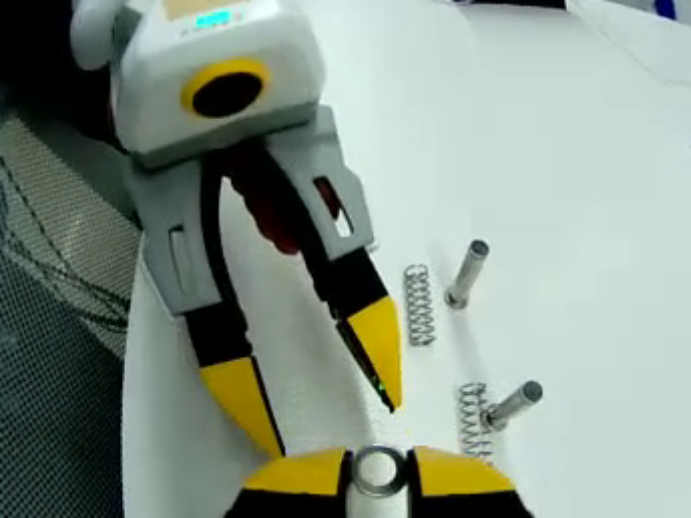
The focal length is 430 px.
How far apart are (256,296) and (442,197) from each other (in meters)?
0.157

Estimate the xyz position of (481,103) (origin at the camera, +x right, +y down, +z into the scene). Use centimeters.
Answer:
(13.3, -15.6, 38.7)

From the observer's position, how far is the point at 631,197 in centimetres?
32.0

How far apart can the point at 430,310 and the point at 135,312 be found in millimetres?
196

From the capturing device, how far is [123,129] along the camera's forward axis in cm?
12.0

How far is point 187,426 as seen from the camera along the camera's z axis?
0.727 ft

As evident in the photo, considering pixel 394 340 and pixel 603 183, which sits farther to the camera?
pixel 603 183

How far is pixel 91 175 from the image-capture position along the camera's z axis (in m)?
0.288

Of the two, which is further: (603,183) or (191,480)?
(603,183)

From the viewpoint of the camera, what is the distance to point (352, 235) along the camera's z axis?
167 mm

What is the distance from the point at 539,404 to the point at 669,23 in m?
0.968

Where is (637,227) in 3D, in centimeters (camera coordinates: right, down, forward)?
(25.0, -2.6, 30.1)

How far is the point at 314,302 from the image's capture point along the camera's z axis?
26.7 cm

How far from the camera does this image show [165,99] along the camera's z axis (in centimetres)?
11.0

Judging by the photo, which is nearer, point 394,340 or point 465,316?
point 394,340

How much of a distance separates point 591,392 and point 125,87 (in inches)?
11.23

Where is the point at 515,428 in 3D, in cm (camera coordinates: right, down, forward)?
(9.7, 10.0, 21.9)

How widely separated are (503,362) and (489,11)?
1.753 feet

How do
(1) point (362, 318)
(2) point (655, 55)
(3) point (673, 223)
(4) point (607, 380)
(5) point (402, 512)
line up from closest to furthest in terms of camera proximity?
1. (1) point (362, 318)
2. (5) point (402, 512)
3. (4) point (607, 380)
4. (3) point (673, 223)
5. (2) point (655, 55)

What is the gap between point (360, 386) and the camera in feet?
0.773

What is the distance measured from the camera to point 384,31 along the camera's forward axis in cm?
47.3

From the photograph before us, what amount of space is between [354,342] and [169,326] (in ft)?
0.495

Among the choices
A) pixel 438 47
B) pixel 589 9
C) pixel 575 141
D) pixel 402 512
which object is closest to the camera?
pixel 402 512
